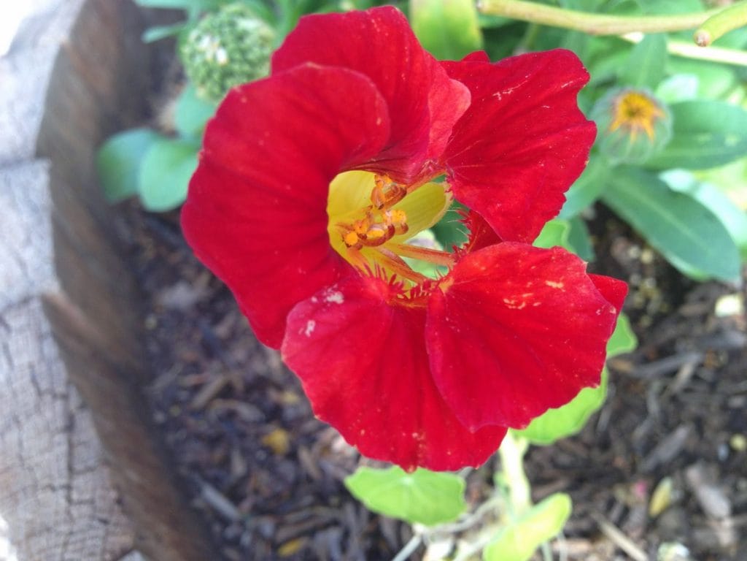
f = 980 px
Which lies at the greater depth: the wood chip @ <707, 493> or the red petal @ <278, 185>? wood chip
How wide must the gripper open to fit around the yellow flower center @ <384, 222>? In cm, please. 1.4
For my lab report, what is the width of the green seed pod @ <631, 126>? In cm, please. 1.5
